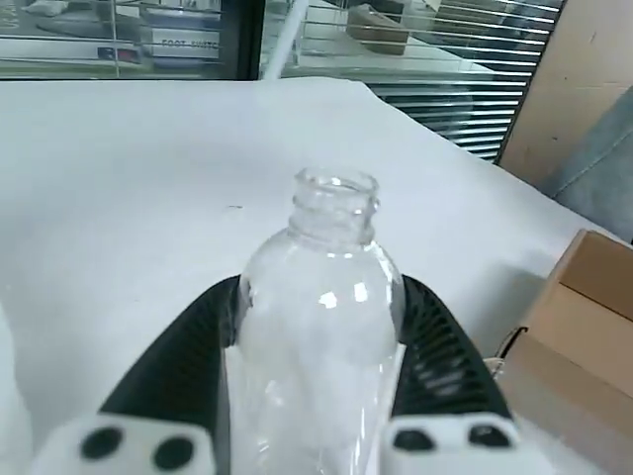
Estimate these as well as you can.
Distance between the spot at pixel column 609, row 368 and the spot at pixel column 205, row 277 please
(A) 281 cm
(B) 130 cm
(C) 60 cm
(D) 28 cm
D
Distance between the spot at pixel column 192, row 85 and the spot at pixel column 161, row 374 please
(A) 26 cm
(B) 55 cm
B
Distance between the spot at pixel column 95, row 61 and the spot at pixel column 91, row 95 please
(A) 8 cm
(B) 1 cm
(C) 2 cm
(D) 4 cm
A
